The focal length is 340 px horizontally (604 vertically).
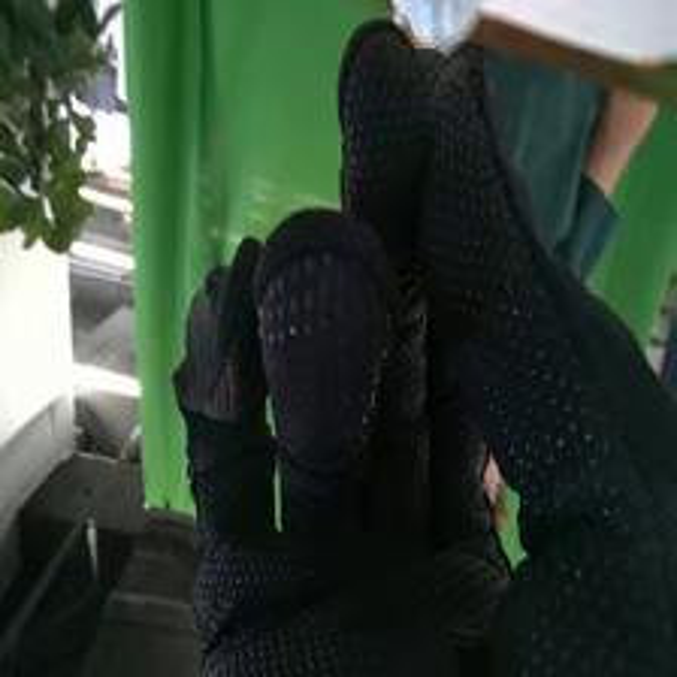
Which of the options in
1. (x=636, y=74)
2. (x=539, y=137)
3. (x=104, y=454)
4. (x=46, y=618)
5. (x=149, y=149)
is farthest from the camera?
(x=104, y=454)

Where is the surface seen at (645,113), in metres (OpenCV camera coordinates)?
(0.591, -0.244, 0.661)

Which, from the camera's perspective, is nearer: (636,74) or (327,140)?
(636,74)

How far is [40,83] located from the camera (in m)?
2.091

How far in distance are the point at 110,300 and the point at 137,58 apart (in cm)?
225.3

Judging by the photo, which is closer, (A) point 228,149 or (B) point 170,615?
(A) point 228,149

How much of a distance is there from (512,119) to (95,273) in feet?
10.299

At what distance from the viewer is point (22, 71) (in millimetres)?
2025

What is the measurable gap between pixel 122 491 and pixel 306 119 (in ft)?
7.632

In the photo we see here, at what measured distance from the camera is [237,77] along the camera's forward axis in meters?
1.078

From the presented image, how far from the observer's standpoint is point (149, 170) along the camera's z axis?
1077 mm

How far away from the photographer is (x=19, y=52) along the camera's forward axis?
1.996m

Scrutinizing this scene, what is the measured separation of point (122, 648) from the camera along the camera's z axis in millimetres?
1895

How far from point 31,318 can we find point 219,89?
2.194 m

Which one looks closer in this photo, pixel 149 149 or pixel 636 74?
pixel 636 74

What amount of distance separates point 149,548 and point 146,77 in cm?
191.0

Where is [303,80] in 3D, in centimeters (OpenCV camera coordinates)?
(-12.1, -46.0, 108.6)

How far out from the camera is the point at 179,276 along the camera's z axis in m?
1.173

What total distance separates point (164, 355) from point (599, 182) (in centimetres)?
130.4

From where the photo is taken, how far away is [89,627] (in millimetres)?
1932

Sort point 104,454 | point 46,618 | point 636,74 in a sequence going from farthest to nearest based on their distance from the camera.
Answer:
point 104,454
point 46,618
point 636,74

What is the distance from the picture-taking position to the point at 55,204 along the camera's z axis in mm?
2161

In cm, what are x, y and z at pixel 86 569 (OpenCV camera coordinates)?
(-160.2, 82.4, 212.1)
